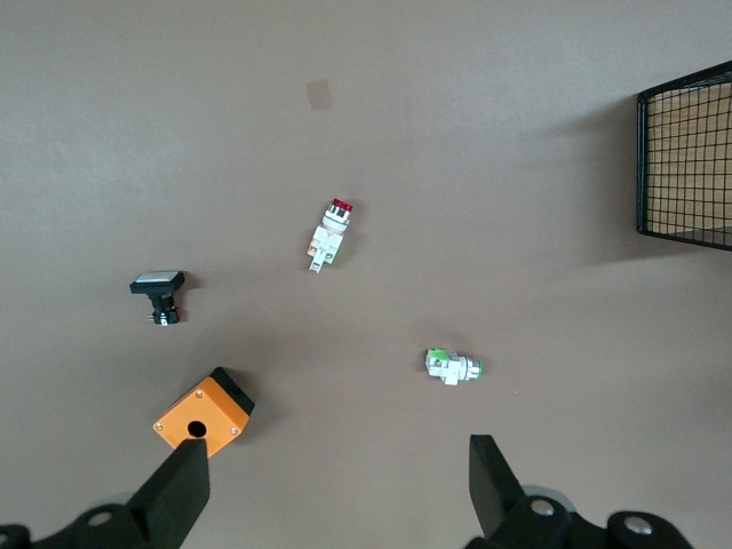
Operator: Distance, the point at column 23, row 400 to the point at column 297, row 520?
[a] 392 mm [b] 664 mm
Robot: a
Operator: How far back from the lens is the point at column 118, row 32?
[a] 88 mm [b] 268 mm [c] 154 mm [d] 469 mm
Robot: d
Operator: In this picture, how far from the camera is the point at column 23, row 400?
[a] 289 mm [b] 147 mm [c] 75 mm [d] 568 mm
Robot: d
